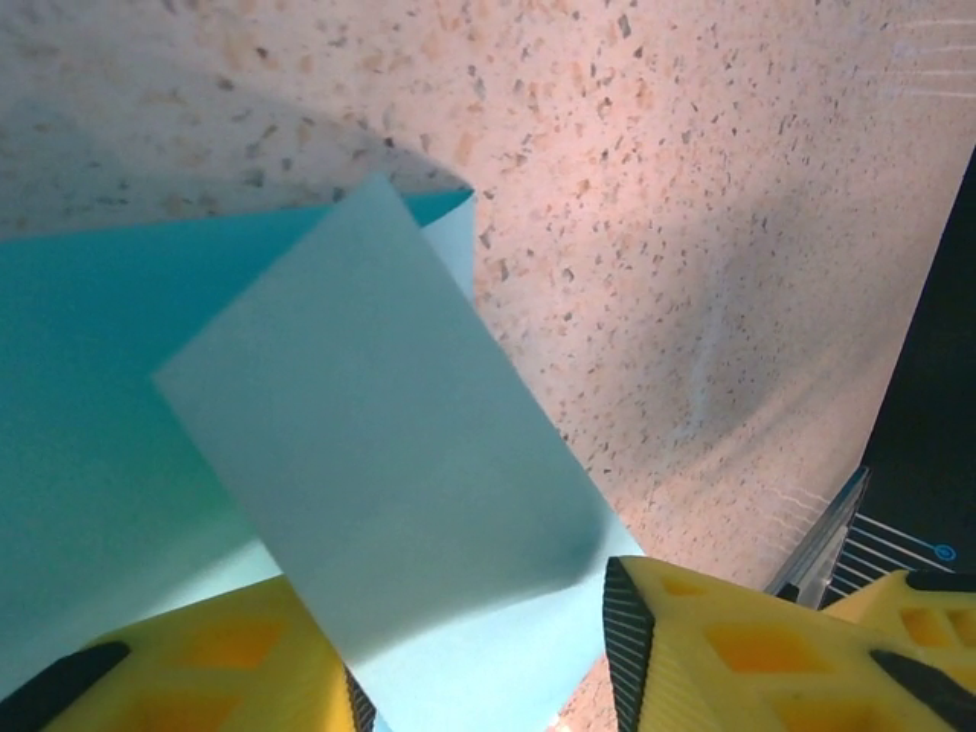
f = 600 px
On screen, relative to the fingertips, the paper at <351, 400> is higher.
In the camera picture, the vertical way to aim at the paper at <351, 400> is up.
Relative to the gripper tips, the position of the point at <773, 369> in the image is higher.
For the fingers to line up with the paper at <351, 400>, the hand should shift 0.017 m left.
